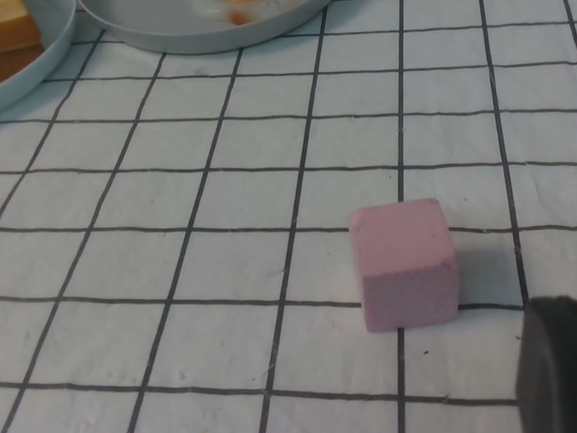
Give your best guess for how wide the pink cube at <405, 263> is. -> 3.5 cm
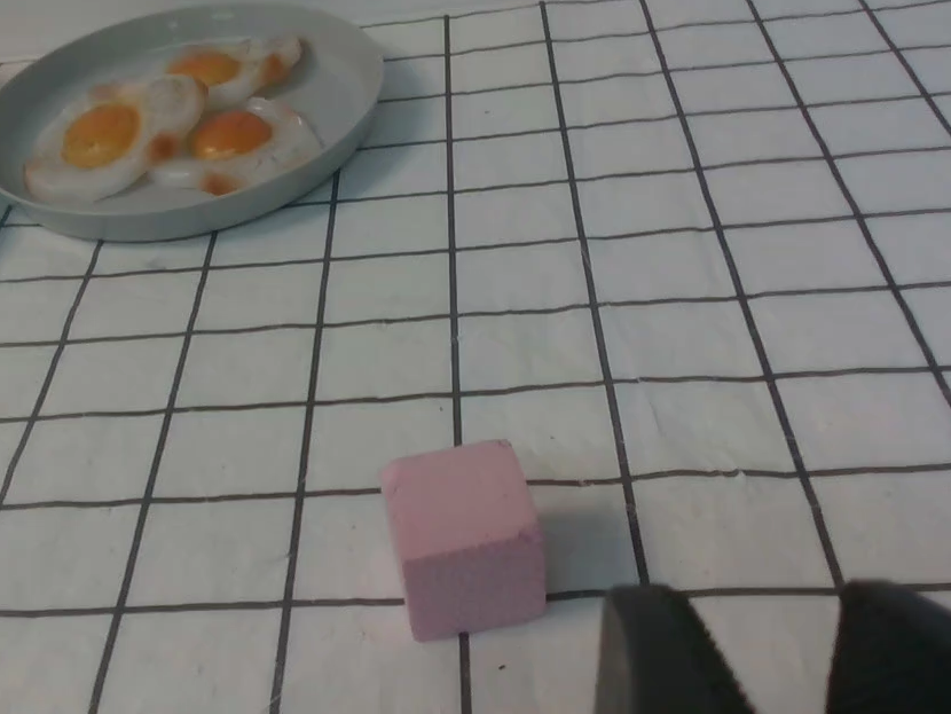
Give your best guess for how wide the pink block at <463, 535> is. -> 3.4 cm
